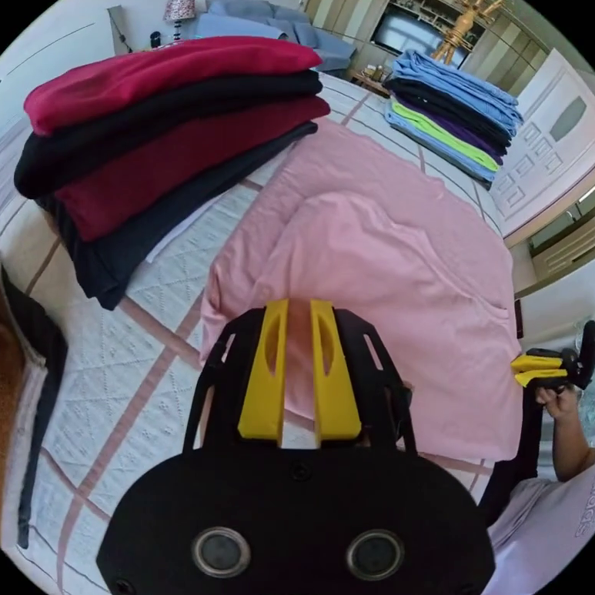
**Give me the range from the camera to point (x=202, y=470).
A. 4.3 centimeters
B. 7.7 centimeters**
A. 4.3 centimeters

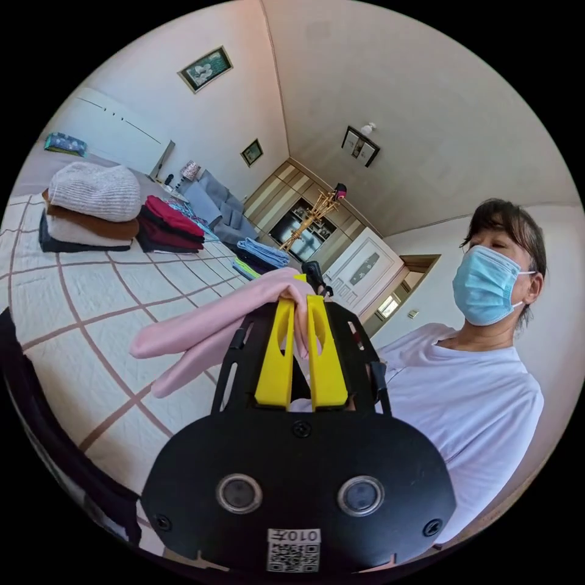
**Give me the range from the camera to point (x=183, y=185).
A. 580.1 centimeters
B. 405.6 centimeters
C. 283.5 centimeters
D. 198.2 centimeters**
D. 198.2 centimeters

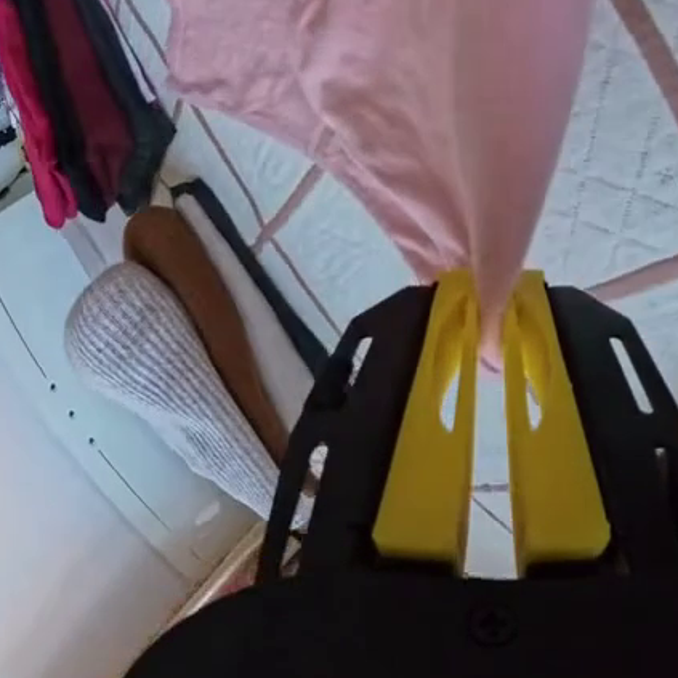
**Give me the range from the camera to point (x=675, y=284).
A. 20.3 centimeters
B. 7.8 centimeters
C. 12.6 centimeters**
A. 20.3 centimeters

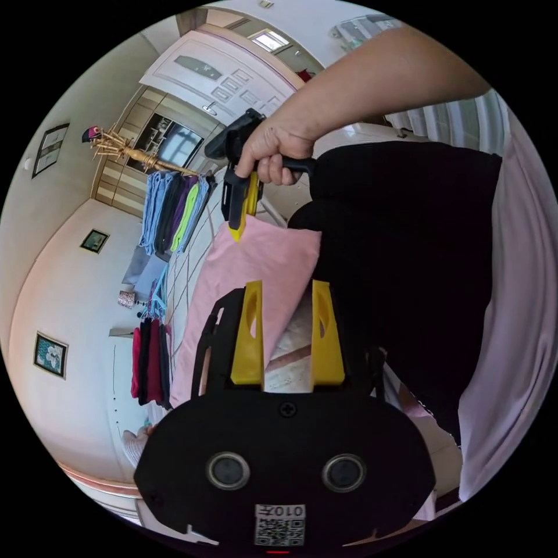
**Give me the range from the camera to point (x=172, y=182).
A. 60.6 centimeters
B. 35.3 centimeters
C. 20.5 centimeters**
A. 60.6 centimeters

